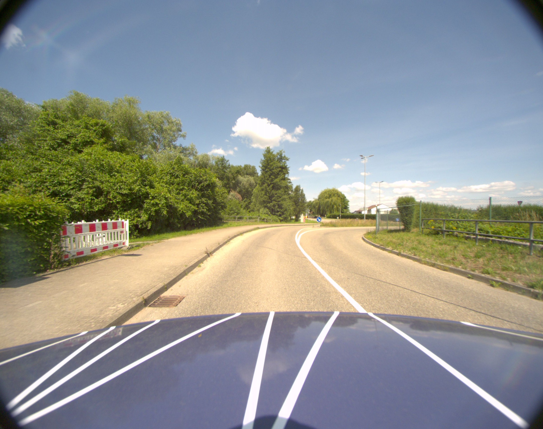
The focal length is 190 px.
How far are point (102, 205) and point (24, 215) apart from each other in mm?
6715

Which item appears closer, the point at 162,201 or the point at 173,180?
the point at 162,201

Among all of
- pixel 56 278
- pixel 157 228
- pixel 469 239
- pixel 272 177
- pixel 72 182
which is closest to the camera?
pixel 56 278

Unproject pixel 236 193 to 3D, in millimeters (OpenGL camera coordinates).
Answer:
(-9661, 6200, -51604)

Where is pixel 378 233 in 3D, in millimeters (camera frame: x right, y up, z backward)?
(8015, -1272, -14496)

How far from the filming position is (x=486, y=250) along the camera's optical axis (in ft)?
21.5

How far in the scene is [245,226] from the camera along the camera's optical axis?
2372 centimetres

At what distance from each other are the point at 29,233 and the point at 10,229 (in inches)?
12.7

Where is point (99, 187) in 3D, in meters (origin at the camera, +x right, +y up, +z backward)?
(-8.74, 1.47, -9.64)

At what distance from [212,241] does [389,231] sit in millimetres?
13863

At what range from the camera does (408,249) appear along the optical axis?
796 cm

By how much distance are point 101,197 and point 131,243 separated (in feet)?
10.7

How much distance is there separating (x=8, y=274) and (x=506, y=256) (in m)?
12.5

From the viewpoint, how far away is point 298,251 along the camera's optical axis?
27.1 ft

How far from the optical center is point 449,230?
1004 cm

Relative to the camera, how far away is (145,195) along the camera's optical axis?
448 inches

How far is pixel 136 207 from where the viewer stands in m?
11.2

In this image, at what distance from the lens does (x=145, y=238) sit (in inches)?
474

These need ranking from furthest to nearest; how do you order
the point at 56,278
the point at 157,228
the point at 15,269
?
the point at 157,228, the point at 56,278, the point at 15,269

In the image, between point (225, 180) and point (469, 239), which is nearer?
point (469, 239)

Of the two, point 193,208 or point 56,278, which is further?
point 193,208

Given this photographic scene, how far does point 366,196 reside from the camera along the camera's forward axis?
28106 mm

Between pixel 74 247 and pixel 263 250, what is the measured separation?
23.9ft
